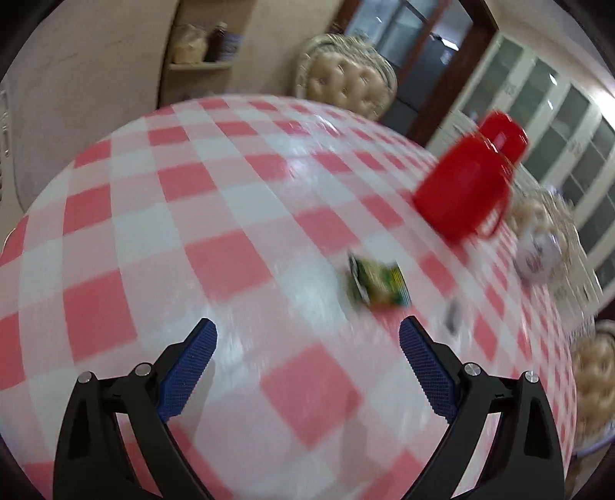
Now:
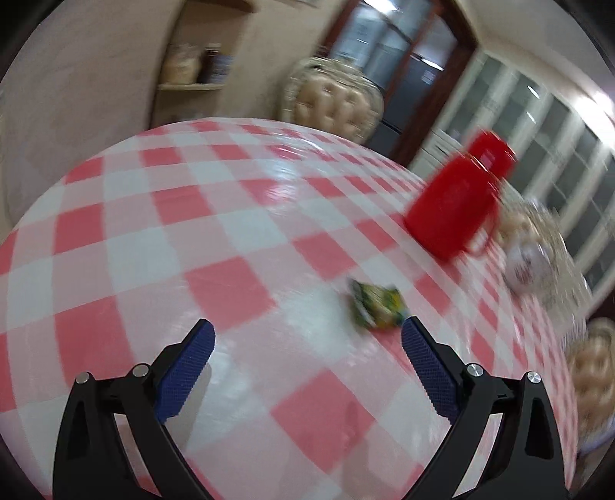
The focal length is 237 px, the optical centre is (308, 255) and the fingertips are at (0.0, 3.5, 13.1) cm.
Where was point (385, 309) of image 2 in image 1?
[383, 288]
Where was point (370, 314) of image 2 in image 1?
[367, 291]
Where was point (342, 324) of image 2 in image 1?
[339, 299]
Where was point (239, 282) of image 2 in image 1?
[239, 254]
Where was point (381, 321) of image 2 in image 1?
[378, 299]
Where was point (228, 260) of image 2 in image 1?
[229, 232]
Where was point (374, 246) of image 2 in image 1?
[379, 223]
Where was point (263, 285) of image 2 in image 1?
[263, 257]
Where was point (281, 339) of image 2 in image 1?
[279, 313]
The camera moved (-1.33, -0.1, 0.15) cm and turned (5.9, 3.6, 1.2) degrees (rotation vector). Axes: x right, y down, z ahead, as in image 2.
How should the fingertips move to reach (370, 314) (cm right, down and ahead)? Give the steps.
Match in image 1: (367, 291)
Lens distortion: small
Without the rotation = (367, 291) rotated by (-5.9, -3.6, -1.2) degrees = (353, 315)
Shift in x = 353 - 370 = -17 px
Pixels from centre = 353 - 308 = 45 px
Depth = (focal length × move right - pixels from centre × move ahead) / shift = (237 × (-1.33) - 45 × 0.15) / (-17) = (-315.21 - 6.75) / (-17) = -321.96 / (-17) = 18.9 cm
Right of the camera ≈ 5.2 cm
Down from the camera ≈ 5.0 cm
From the fingertips = (right, down, depth) - fingertips = (5.2, 5.0, 18.9) - (0.0, 3.5, 13.1) = (5.2, 1.5, 5.8) cm
Is that point where the fingertips would close? no
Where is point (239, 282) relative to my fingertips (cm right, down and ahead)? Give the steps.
Match in image 1: (239, 254)
Lens distortion: small
Without the rotation = (239, 254) rotated by (-5.9, -3.6, -1.2) degrees = (222, 280)
Shift in x = 222 - 239 = -17 px
Pixels from centre = 222 - 308 = -86 px
Depth = (focal length × move right - pixels from centre × move ahead) / shift = (237 × (-1.33) - (-86) × 0.15) / (-17) = (-315.21 - (-12.9)) / (-17) = -302.31 / (-17) = 17.8 cm
Right of the camera ≈ -5.4 cm
Down from the camera ≈ 2.1 cm
From the fingertips = (right, down, depth) - fingertips = (-5.4, 2.1, 17.8) - (0.0, 3.5, 13.1) = (-5.4, -1.4, 4.7) cm
Is that point where the fingertips would close? no
